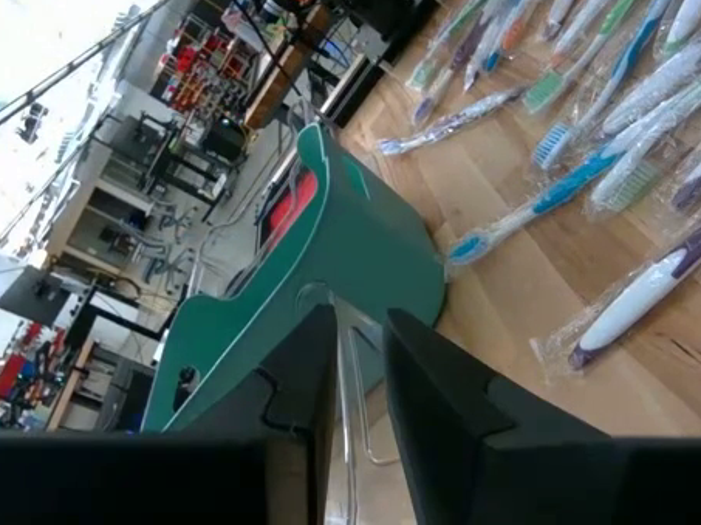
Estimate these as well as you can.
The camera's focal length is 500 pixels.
> From the blue-accented toothbrush near 564,132, is the gripper toward the right or left edge of the image?
1. left 2. right
1
> To line up with the green-bristled toothbrush near 553,84, should the gripper sidestep left or right?
1. left 2. right
2
> what vertical direction in the picture gets the gripper away from the blue-accented toothbrush near 564,132, down or up?
1. down 2. up
1
> Would moving the gripper ahead by 48 centimeters carry its fingertips past the green-bristled toothbrush near 553,84?
1. No 2. Yes
2
